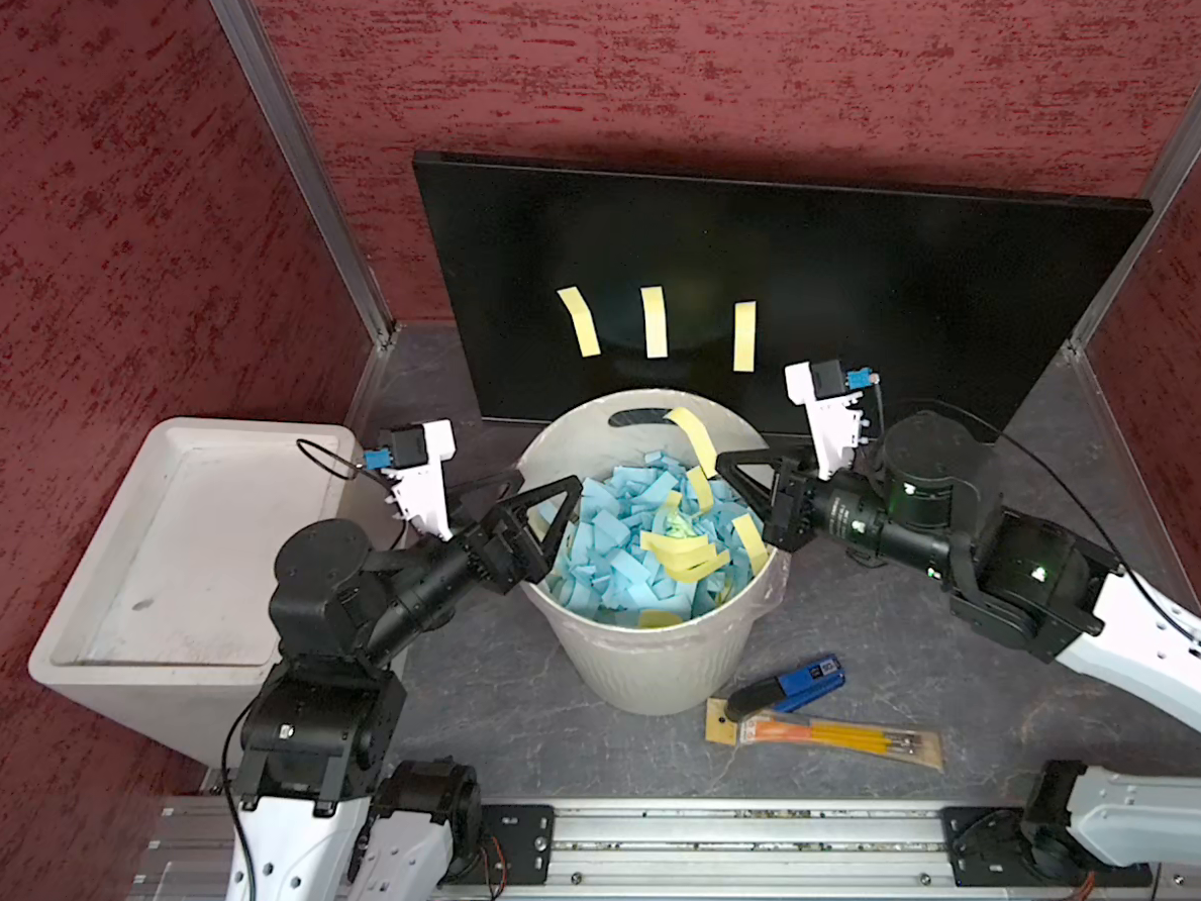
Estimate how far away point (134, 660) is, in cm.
63.9
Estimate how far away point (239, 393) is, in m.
0.898
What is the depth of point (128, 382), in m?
0.719
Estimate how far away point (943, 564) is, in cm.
50.3
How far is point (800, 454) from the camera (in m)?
0.572
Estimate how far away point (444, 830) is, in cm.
63.9
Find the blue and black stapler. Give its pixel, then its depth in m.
(794, 689), 0.866 m
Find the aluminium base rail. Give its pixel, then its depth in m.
(832, 846), 0.767 m
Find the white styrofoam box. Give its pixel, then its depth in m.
(162, 631), 0.653 m
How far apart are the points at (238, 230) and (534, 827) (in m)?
0.770
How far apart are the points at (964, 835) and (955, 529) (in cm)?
46.7
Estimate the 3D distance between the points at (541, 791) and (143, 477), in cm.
51.7
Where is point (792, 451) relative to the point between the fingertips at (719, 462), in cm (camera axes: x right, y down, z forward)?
5.5, -1.4, -5.5
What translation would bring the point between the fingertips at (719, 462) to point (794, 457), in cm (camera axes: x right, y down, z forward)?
5.6, -1.0, -6.3
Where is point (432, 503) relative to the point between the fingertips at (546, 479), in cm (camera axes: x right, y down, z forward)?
-6.8, 0.8, -8.7
